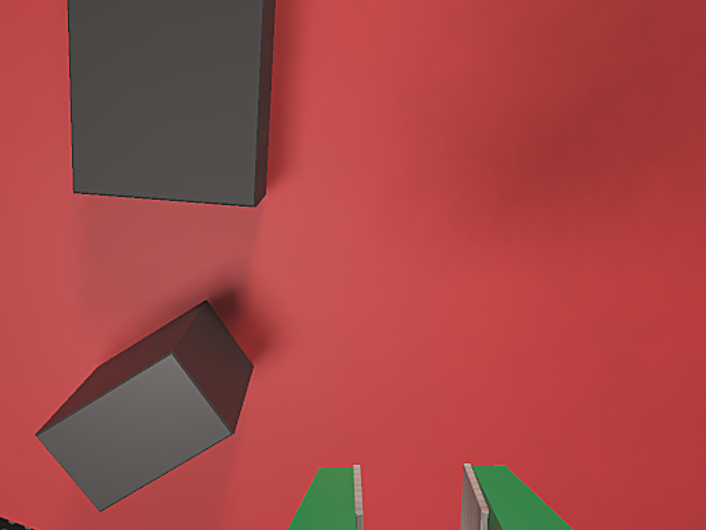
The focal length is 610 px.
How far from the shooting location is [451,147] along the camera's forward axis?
26.1 centimetres

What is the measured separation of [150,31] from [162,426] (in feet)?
0.447

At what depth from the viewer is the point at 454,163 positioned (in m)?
0.263

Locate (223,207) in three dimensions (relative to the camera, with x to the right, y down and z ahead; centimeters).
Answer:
(-5.6, -2.5, 26.3)

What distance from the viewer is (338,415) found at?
0.287 meters

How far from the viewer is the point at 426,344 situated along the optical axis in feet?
0.923

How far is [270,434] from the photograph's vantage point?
28.8 cm

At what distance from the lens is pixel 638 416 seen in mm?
294

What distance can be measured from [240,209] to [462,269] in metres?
0.101

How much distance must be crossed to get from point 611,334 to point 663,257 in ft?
0.136

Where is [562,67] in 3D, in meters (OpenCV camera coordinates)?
(0.087, -0.082, 0.256)

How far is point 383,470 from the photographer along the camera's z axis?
29.5 cm

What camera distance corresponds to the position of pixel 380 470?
295 mm

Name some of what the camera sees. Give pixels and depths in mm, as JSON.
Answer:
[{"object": "box", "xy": [171, 75], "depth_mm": 211}]

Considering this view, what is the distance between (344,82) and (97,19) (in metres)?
0.095
